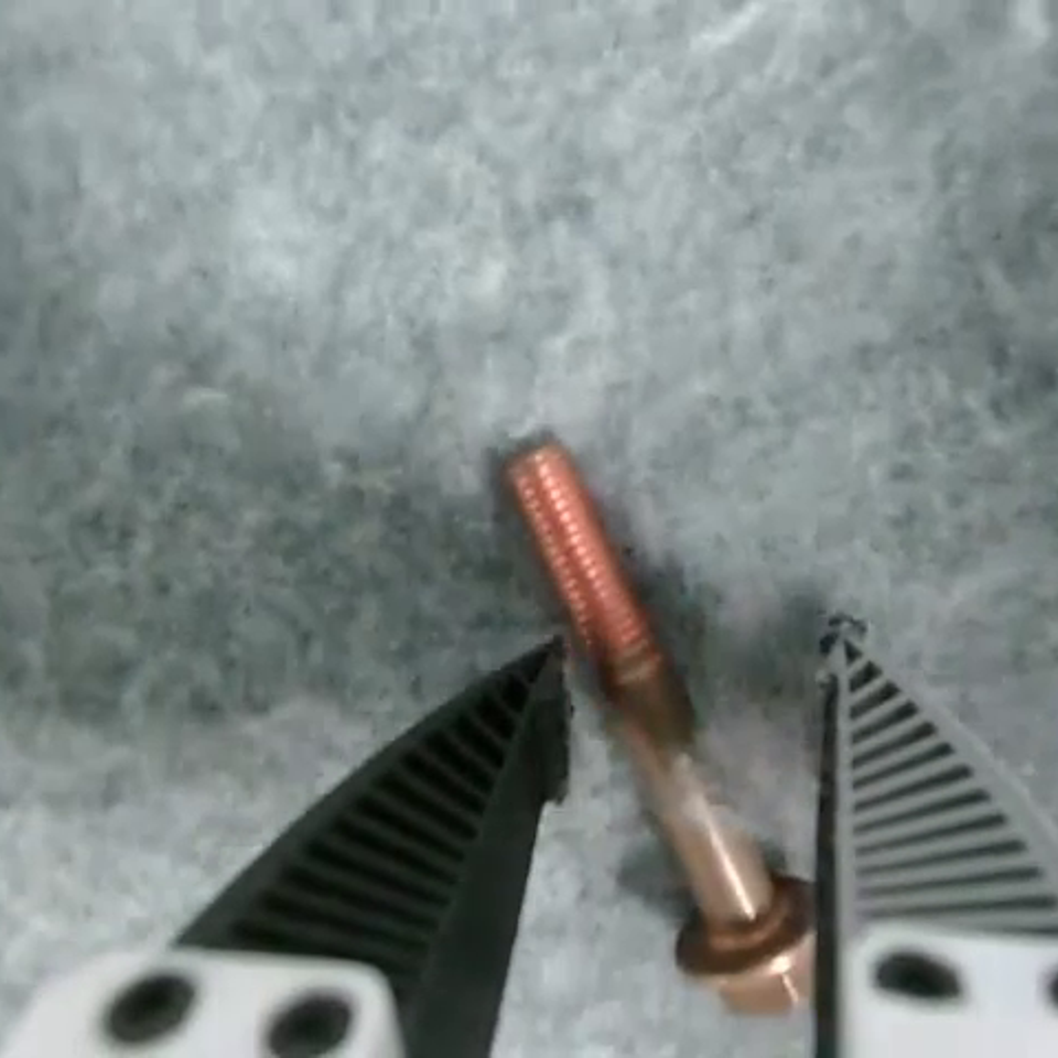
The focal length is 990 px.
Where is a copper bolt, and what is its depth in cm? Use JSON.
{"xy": [746, 942], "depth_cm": 12.9}
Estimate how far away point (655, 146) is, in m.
0.123
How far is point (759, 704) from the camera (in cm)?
13.2
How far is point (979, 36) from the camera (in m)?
0.120
